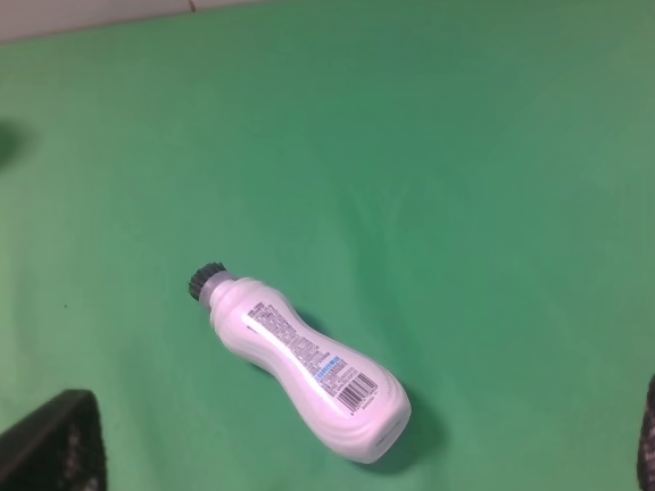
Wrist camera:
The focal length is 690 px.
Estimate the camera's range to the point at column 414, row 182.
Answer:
The camera sees the point at column 414, row 182 at a depth of 48.8 centimeters.
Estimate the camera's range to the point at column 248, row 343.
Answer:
The camera sees the point at column 248, row 343 at a depth of 39.1 centimeters.
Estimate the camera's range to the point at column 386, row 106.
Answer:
The camera sees the point at column 386, row 106 at a depth of 54.2 centimeters.
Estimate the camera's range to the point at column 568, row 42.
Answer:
The camera sees the point at column 568, row 42 at a depth of 57.1 centimeters.
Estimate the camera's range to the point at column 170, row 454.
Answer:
The camera sees the point at column 170, row 454 at a depth of 37.7 centimeters.
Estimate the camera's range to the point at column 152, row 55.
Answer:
The camera sees the point at column 152, row 55 at a depth of 61.0 centimeters.
